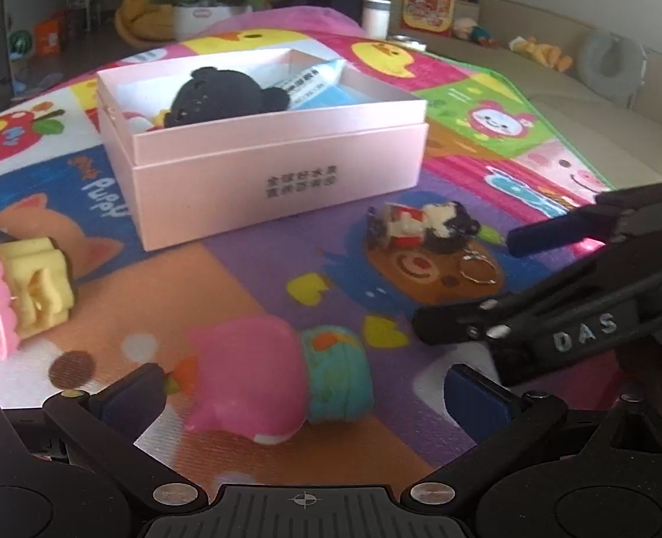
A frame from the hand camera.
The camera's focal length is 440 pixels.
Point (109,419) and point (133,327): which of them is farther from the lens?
point (133,327)
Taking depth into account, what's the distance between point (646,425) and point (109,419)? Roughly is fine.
13 cm
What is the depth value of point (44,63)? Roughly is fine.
277 cm
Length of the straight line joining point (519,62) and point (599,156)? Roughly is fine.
94 cm
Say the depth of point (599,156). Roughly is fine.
82 cm
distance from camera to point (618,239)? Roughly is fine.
15 cm
